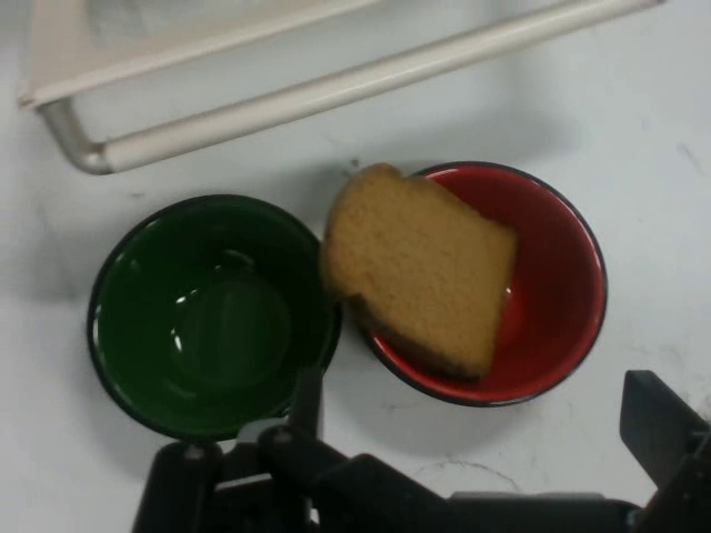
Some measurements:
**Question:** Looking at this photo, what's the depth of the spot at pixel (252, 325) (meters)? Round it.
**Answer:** 0.46 m

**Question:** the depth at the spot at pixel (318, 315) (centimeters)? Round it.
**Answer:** 43 cm

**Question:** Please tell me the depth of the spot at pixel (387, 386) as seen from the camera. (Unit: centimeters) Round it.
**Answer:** 45 cm

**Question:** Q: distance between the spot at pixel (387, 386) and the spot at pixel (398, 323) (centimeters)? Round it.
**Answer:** 7 cm

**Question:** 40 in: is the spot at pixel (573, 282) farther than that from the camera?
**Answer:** No

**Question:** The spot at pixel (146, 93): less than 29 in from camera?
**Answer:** Yes

